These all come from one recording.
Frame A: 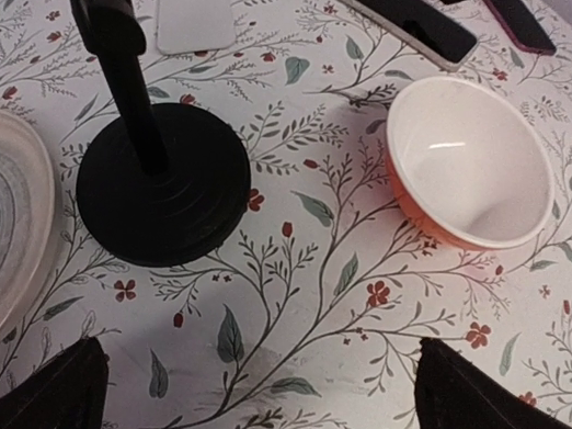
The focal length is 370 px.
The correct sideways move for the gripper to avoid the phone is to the left.
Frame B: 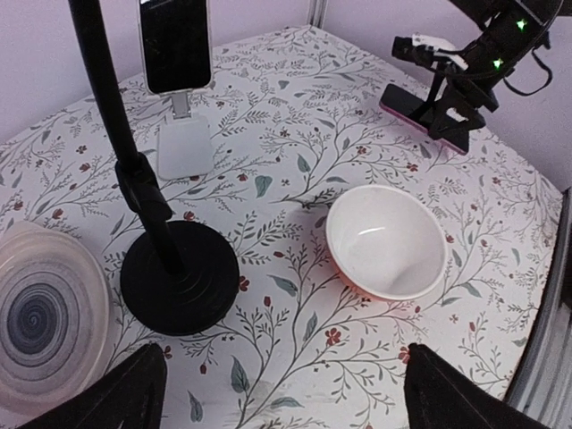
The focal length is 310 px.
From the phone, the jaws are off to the right as seen in the photo.
